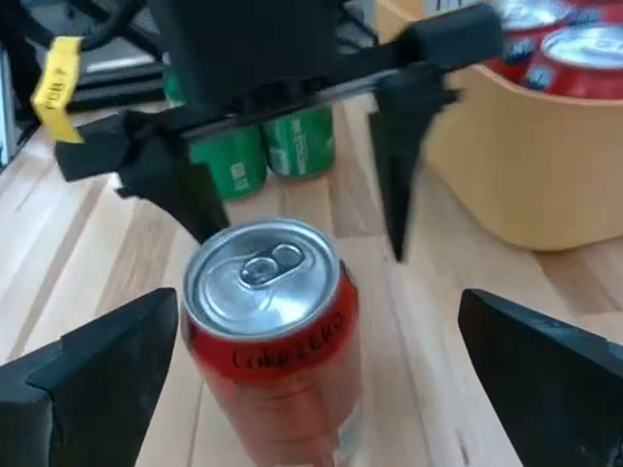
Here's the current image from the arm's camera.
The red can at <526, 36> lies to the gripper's right.
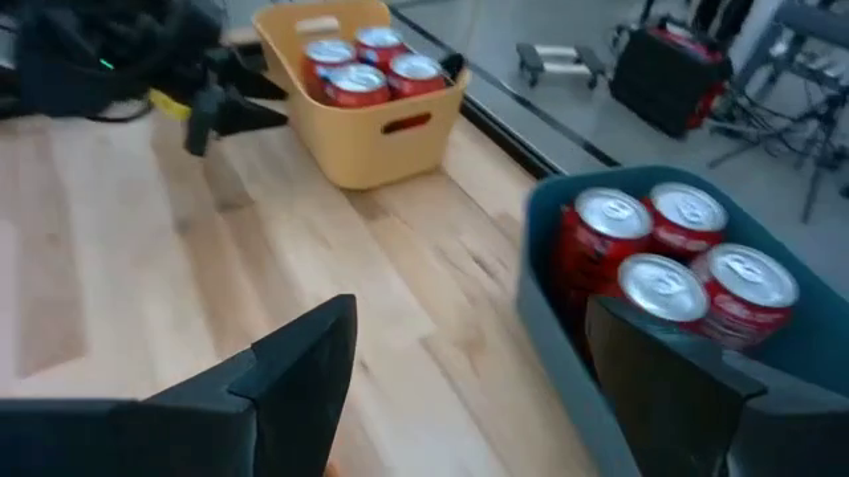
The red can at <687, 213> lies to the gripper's right.
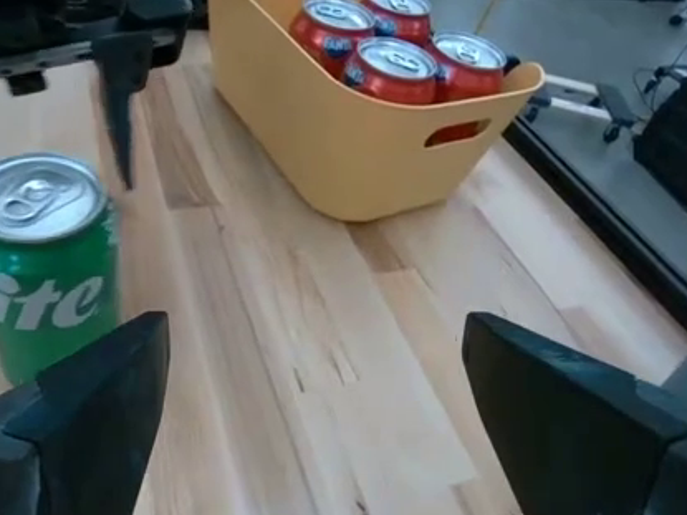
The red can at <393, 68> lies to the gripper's right.
